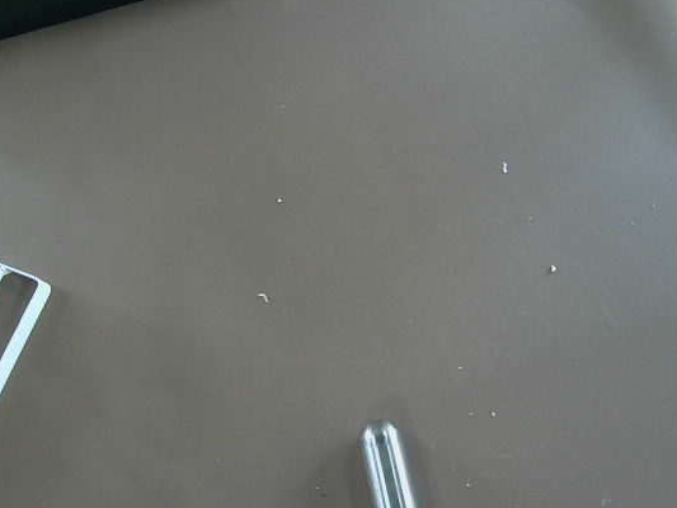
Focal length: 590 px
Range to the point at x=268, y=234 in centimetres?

36.7 centimeters

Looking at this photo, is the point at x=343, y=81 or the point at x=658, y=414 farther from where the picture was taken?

The point at x=343, y=81

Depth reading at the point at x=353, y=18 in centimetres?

41.7 centimeters

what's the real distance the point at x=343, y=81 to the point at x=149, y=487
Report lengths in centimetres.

27.9 centimeters

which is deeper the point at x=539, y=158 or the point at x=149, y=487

The point at x=539, y=158

